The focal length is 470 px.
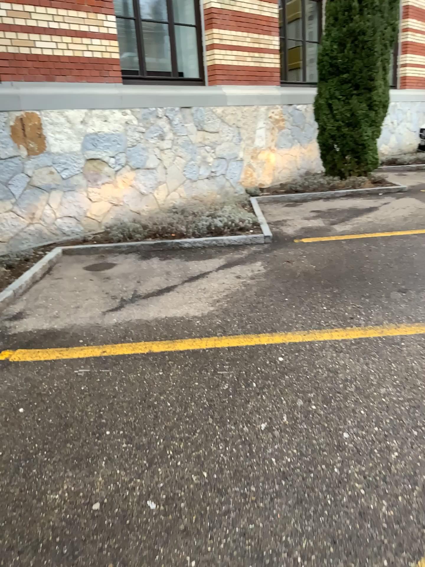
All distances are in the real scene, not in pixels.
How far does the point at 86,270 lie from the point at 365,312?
8.68ft

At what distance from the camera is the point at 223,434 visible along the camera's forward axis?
6.92ft

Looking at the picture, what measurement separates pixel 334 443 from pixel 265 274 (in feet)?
7.33

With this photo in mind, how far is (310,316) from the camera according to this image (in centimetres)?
321

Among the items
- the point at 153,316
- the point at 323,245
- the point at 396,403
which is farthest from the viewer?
the point at 323,245

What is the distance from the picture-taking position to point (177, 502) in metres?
1.75

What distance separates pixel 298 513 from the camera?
166cm

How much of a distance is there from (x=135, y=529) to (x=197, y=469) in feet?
1.13

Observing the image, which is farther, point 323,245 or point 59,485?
point 323,245

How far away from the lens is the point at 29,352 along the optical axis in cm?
294

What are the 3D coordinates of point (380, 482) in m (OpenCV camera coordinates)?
(0.63, 0.77, 1.76)

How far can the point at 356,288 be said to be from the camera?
3.63 meters

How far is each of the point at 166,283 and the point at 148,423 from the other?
196cm

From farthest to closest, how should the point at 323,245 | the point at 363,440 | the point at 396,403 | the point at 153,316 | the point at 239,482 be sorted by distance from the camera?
the point at 323,245 → the point at 153,316 → the point at 396,403 → the point at 363,440 → the point at 239,482

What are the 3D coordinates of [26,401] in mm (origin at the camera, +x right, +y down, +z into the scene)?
(-965, 644, 2455)

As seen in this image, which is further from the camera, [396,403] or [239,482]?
[396,403]

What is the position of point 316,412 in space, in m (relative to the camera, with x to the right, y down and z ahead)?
(0.49, 0.63, 2.20)

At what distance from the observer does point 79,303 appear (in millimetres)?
3762

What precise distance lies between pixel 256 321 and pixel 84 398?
4.24ft

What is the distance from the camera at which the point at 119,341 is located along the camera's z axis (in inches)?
121

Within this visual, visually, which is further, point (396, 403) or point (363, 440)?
point (396, 403)

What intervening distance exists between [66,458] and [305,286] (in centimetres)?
234

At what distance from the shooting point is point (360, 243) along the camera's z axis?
15.6 feet
